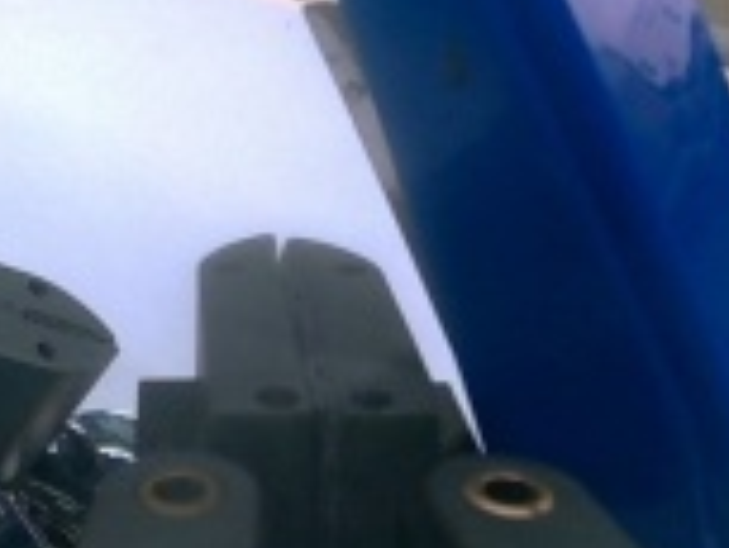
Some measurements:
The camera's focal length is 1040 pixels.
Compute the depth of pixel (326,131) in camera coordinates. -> ~26.0 cm.
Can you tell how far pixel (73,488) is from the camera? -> ~13.4 cm.
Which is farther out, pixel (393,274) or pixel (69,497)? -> Pixel (393,274).
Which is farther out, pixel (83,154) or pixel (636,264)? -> Pixel (83,154).
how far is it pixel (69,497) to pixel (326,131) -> ~14.5 cm.
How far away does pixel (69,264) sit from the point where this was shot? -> ~20.7 cm.
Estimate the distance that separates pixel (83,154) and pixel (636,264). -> ~18.6 cm.
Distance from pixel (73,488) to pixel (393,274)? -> ~10.4 cm.
